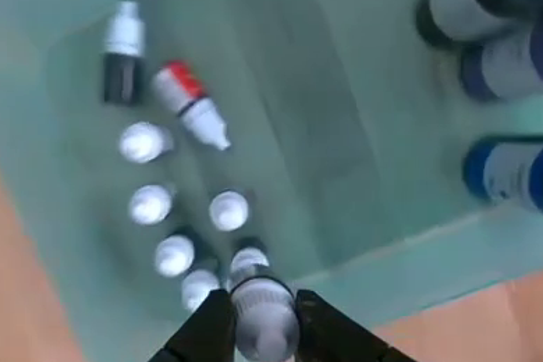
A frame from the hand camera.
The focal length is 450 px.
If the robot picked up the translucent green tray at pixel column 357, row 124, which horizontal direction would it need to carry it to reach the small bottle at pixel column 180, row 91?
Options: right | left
left

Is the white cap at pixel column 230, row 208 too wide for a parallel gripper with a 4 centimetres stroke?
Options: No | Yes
No

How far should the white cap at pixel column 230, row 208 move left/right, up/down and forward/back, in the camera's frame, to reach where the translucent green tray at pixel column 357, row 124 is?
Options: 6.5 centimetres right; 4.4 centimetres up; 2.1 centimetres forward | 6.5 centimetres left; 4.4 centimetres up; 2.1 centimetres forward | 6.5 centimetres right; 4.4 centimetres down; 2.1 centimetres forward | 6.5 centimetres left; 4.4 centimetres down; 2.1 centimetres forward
6.5 centimetres right; 4.4 centimetres up; 2.1 centimetres forward

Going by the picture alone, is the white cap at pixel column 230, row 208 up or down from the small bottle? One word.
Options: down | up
down

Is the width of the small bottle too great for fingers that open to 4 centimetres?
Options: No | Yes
No

